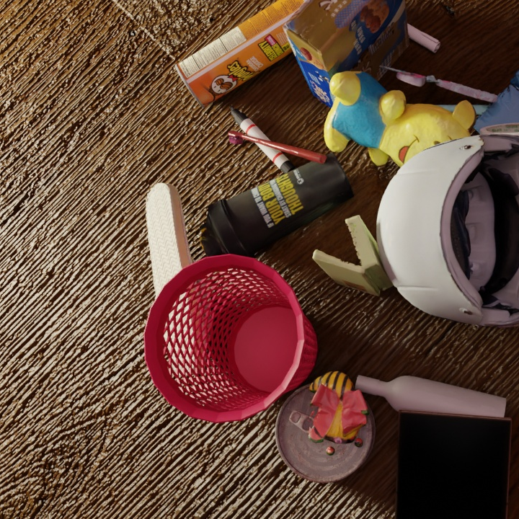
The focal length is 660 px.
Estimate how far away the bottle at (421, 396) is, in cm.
87.5
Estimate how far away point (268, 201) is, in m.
0.89
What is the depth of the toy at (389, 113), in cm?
90.3
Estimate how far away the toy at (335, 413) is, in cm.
85.0
